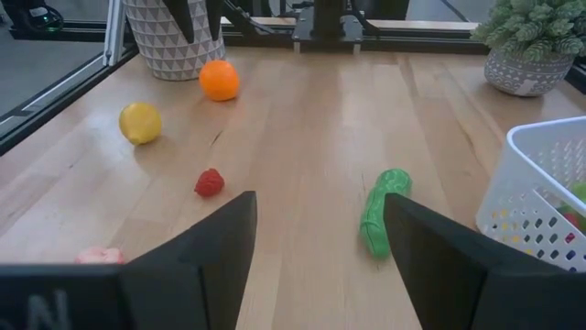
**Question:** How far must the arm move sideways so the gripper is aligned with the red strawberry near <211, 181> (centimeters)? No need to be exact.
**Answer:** Left 9 centimeters

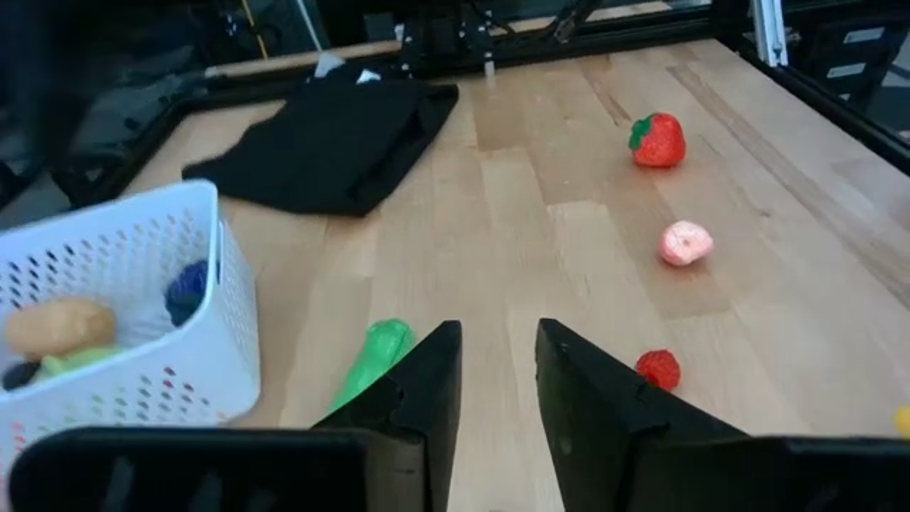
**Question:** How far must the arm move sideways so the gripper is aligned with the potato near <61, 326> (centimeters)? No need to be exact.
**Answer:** Left 27 centimeters

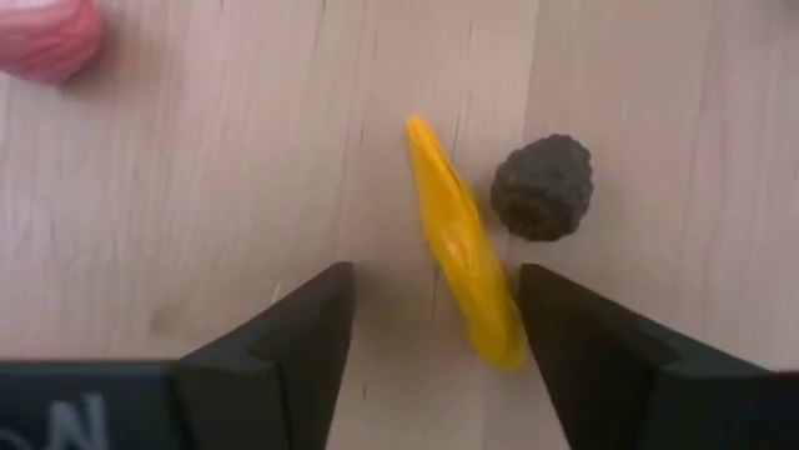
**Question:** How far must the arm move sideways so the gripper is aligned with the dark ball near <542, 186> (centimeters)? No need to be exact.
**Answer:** Right 2 centimeters

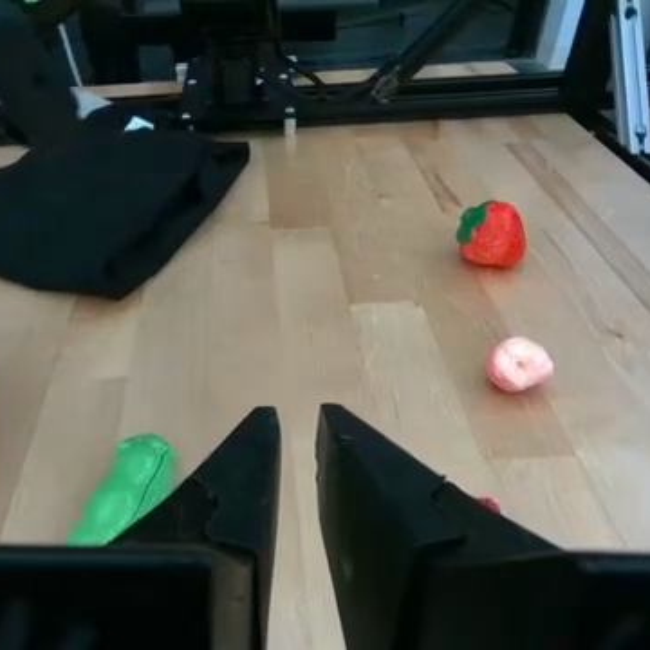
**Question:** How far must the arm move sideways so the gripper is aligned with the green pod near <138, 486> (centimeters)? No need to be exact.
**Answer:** Left 6 centimeters

